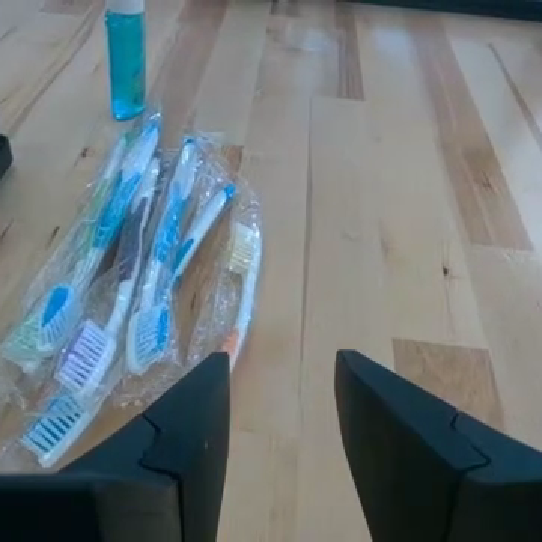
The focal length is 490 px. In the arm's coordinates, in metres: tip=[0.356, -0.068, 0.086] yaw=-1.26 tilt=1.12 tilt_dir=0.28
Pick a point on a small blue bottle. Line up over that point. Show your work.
Small blue bottle: at (127, 47)
Going straight down, the gripper lands at: (254, 508)
Gap right in the picture ≈ -0.082 m
Gap up in the picture ≈ 0.256 m
Picture right, in the arm's axes = (cos(yaw), sin(yaw)) = (cos(-1.26), sin(-1.26)) = (0.306, -0.952)
Picture up, in the arm's axes = (-sin(yaw), cos(yaw)) = (0.952, 0.306)
Move = gap right × picture right + gap up × picture up = -0.082 × (0.306, -0.952) + 0.256 × (0.952, 0.306) = (0.219, 0.156) m
Target = tip + move = (0.356, -0.068) + (0.219, 0.156) = (0.575, 0.088) m
Distance to move = √(0.219² + 0.156²) = 0.269 m
Lined up before moving (within 0.02 m)? 0.269 ≥ 0.02, so no
